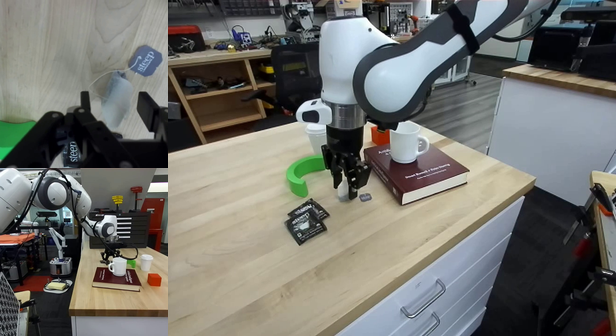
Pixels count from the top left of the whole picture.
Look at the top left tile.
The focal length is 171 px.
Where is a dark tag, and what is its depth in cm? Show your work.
Position in the image: (145, 60)
Endpoints: (138, 73), (153, 48)
Size in the image = sqrt((153 - 138)^2 + (73 - 48)^2) = 29 px
Actual size ≈ 2.8 cm
Distance from the camera = focal length * actual size / size in the image = 171 * 2.8 / 29 = 16.5 cm
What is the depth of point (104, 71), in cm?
17.9
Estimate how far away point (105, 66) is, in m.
0.18
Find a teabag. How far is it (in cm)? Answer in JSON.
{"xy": [117, 102], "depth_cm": 15.6}
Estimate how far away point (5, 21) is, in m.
0.16
